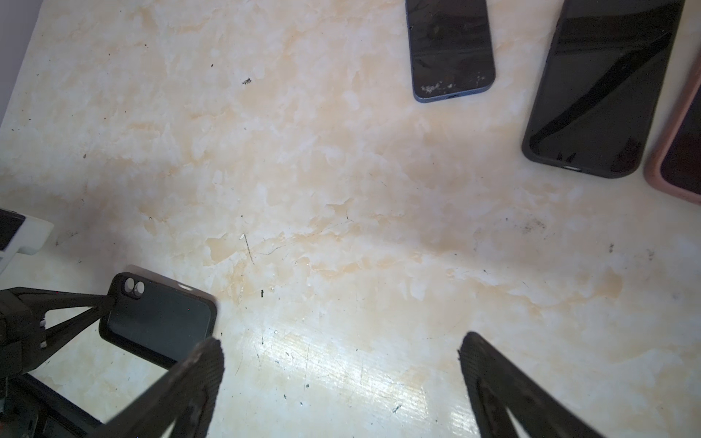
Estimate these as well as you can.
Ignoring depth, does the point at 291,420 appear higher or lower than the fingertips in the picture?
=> lower
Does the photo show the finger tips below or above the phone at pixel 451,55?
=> below
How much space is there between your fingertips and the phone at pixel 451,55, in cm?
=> ~25.2 cm
